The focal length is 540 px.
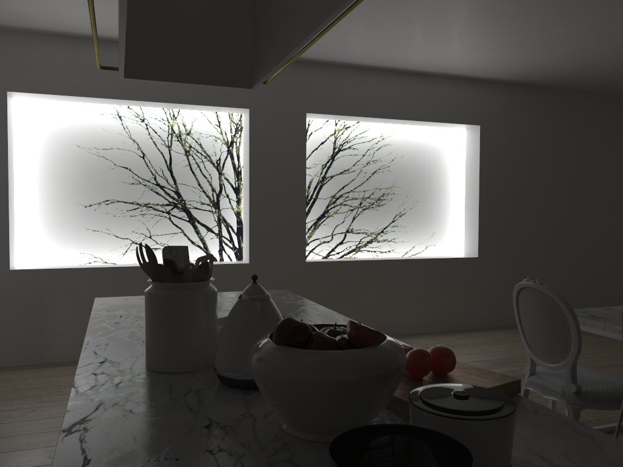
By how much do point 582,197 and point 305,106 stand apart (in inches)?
123

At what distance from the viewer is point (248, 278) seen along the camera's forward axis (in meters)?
4.43

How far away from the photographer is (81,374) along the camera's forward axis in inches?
48.5

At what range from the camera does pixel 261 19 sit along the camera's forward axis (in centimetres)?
157

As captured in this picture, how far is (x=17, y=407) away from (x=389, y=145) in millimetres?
3779

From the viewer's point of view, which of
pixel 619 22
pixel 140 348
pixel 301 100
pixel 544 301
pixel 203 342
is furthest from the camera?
pixel 301 100

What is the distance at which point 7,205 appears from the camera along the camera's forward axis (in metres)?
3.82

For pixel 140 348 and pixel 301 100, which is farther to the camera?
pixel 301 100

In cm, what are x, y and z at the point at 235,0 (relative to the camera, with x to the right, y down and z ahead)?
(-23, -72, 166)

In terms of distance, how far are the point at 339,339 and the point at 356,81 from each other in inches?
160

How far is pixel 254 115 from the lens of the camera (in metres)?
4.40

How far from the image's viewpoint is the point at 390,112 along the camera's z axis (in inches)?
190

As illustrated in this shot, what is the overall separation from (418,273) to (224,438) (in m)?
4.23

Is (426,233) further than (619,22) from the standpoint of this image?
Yes

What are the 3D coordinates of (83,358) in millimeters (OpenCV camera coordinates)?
(-581, 318, 1372)

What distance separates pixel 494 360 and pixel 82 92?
366 centimetres

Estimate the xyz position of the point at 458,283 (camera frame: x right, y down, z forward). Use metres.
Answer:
(1.39, 0.48, 5.12)

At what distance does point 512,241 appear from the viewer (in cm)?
532

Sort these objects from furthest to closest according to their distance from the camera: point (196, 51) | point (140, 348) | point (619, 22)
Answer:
point (619, 22), point (196, 51), point (140, 348)

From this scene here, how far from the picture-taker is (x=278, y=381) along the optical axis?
84 cm

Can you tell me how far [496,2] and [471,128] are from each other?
6.89ft

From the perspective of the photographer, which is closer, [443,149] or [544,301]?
[544,301]

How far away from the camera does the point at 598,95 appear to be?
5.63 m
